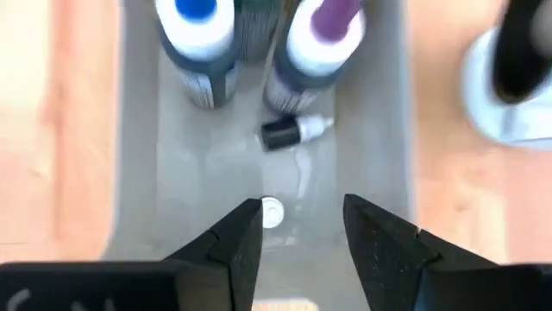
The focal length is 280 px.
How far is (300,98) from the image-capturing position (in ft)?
0.473

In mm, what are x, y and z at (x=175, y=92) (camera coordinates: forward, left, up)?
(192, 70, 44)

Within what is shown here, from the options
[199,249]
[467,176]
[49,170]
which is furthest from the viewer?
[467,176]

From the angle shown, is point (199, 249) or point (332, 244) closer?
point (199, 249)

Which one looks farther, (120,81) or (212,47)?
(120,81)

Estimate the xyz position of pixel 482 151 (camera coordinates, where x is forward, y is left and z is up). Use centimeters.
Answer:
(23.2, -17.2, 0.4)

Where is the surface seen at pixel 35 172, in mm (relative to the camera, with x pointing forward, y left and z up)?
(176, 153, -10)

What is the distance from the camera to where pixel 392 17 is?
0.150 metres

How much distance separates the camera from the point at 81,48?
0.607 ft

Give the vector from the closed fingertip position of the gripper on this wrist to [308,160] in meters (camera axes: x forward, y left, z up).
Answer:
(0.096, -0.012, 0.016)

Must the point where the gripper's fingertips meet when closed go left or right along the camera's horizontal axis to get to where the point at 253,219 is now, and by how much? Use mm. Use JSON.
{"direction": "left", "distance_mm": 18}

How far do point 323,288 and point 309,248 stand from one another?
31mm

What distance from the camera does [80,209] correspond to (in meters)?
0.179

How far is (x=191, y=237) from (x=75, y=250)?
0.237 ft

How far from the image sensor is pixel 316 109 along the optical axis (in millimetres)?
207

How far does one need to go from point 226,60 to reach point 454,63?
20.7 centimetres

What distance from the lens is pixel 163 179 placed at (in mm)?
187

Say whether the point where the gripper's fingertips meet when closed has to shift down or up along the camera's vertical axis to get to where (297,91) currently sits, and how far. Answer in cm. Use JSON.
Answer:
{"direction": "up", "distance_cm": 5.0}

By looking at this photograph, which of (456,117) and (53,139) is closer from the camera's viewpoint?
(53,139)

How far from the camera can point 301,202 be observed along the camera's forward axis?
20.2 cm

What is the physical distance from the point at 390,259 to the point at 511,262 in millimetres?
236

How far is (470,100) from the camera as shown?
22.1cm

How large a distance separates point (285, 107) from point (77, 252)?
16.1 centimetres

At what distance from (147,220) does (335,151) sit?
0.138 metres

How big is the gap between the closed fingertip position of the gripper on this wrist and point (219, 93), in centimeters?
8.6

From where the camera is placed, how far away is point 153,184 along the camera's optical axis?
18.6cm

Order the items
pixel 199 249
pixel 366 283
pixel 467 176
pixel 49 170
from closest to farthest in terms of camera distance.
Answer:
1. pixel 199 249
2. pixel 366 283
3. pixel 49 170
4. pixel 467 176
